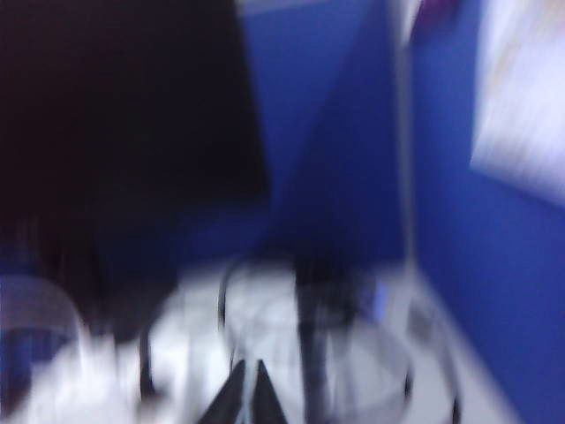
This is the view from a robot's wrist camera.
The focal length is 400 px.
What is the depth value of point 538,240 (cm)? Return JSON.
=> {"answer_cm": 31.5}
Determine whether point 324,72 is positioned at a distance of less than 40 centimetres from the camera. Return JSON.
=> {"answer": false}
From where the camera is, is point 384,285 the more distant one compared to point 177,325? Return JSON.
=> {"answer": true}
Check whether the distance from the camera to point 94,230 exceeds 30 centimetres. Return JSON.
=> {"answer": true}
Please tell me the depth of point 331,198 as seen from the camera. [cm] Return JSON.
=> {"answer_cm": 64.9}
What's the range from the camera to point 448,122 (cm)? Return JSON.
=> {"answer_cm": 45.3}
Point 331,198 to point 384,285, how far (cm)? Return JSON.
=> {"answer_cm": 17.9}
